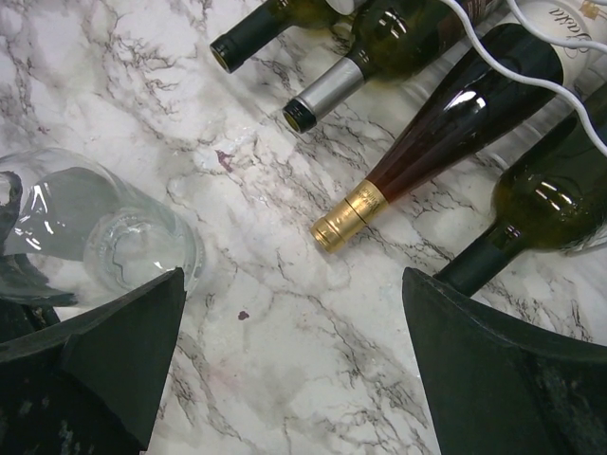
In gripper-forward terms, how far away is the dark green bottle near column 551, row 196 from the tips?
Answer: Roughly 0.098 m
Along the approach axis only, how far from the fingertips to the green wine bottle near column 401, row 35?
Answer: Roughly 0.226 m
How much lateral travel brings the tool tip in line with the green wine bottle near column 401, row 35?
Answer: Right 0.083 m
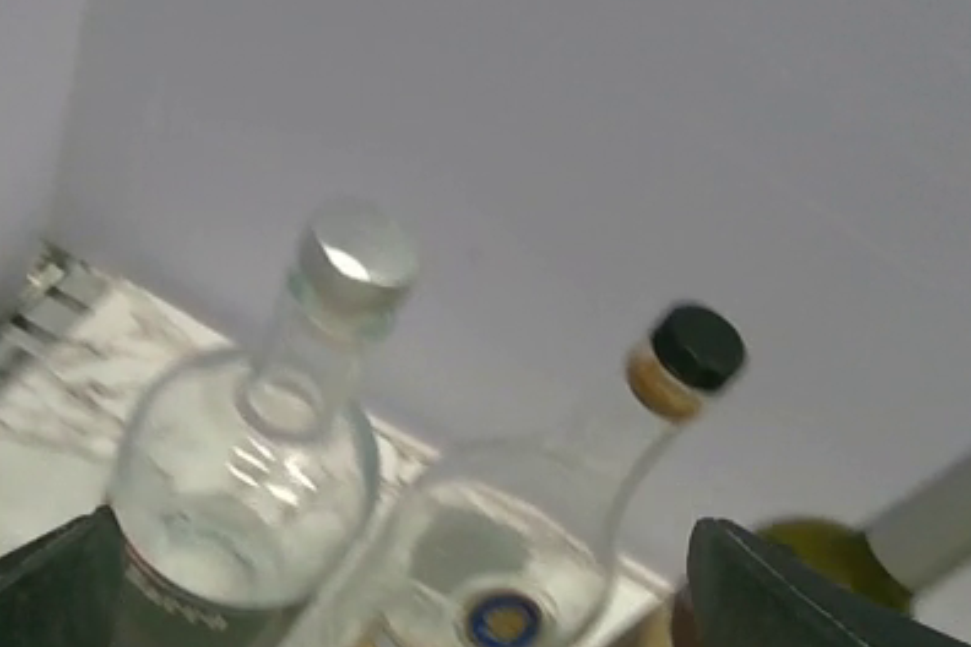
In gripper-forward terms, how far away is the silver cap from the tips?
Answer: Roughly 0.108 m
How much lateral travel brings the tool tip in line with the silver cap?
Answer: Left 0.017 m
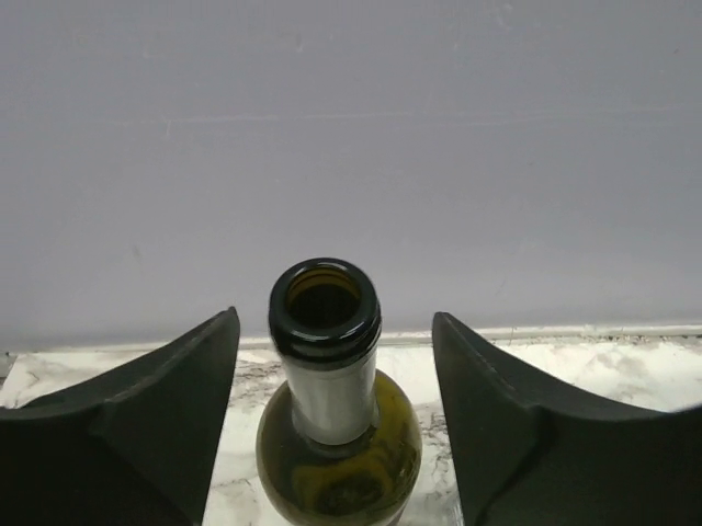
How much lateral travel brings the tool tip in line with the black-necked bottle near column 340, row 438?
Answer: Right 0.002 m
